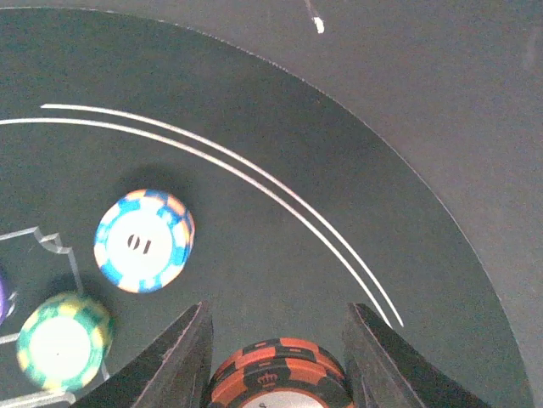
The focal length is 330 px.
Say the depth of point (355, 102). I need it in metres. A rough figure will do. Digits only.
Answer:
0.16
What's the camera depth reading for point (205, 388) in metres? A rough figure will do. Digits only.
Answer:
0.08
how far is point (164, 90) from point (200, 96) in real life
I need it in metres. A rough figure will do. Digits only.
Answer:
0.02
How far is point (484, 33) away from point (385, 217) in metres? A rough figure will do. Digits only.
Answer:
0.10
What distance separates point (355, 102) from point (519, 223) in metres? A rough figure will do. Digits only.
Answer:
0.10
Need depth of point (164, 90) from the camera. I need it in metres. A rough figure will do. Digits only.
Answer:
0.16
